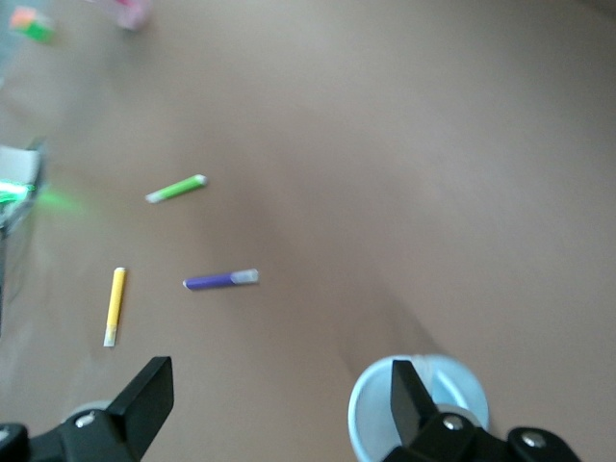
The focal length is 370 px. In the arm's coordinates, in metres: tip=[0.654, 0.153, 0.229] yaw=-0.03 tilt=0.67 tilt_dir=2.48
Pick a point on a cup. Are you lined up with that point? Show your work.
Cup: at (371, 419)
Going straight down, the gripper lands at: (426, 346)
Gap right in the image ≈ -0.029 m
Gap up in the image ≈ -0.053 m
Image right, in the arm's axes = (cos(yaw), sin(yaw)) = (cos(-0.03), sin(-0.03)) = (1.000, -0.030)
Image up, in the arm's axes = (-sin(yaw), cos(yaw)) = (0.030, 1.000)
Move = gap right × image right + gap up × image up = -0.029 × (1.000, -0.030) + (-0.053) × (0.030, 1.000) = (-0.031, -0.052) m
New position = tip + move = (0.654, 0.153) + (-0.031, -0.052) = (0.623, 0.101) m
Distance to move = √((-0.031)² + (-0.052)²) = 0.061 m
Lined up (within 0.02 m)? 0.061 ≥ 0.02, so no
